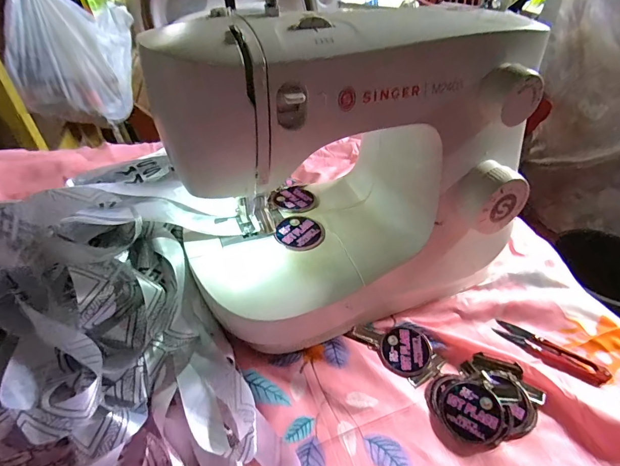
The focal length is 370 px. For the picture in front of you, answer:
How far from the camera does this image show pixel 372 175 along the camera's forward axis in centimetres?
41.4

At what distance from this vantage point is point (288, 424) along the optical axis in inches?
12.49

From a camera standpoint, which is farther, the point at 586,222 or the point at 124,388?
the point at 586,222

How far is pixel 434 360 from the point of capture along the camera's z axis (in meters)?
0.37

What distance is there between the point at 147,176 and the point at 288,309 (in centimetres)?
21.7

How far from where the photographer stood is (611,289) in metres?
1.12

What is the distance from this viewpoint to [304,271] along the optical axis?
0.35 m

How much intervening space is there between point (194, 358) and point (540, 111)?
1.45 metres

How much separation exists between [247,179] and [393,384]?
9.01 inches

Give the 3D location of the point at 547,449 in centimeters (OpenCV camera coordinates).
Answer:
(19.2, 17.5, 30.0)

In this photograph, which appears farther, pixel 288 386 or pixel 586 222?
pixel 586 222

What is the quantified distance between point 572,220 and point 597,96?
1.494 ft

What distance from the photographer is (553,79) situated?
1.26 meters

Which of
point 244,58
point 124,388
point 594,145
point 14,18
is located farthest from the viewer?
point 594,145

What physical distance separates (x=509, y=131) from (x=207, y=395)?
1.206ft

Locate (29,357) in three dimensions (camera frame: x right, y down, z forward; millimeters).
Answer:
(-205, 91, 281)

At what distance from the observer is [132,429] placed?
0.934 ft

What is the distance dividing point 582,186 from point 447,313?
1279mm

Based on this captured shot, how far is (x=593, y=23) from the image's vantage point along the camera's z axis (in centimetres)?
114.6

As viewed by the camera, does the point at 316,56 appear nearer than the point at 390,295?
Yes

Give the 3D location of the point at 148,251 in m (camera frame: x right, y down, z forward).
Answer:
(-0.152, 0.017, 0.357)

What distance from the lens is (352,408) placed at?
33.1 centimetres

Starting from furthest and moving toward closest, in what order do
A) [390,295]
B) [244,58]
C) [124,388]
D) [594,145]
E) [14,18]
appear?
1. [594,145]
2. [14,18]
3. [390,295]
4. [124,388]
5. [244,58]
